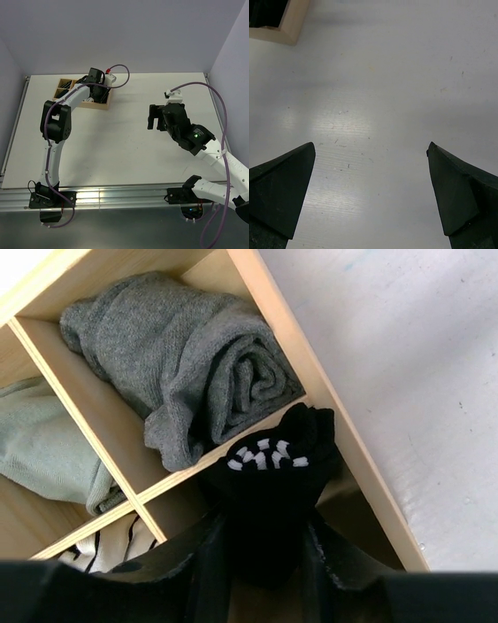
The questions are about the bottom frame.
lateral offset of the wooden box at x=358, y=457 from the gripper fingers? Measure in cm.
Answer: Should be 3.0 centimeters right.
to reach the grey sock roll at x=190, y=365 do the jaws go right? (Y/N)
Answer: N
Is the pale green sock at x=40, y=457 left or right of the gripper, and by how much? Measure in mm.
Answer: It's 95 millimeters left.
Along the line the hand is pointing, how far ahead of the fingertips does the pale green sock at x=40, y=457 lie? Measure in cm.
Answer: Approx. 1.1 centimeters.
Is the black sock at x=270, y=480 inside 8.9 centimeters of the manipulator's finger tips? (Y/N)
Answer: Y
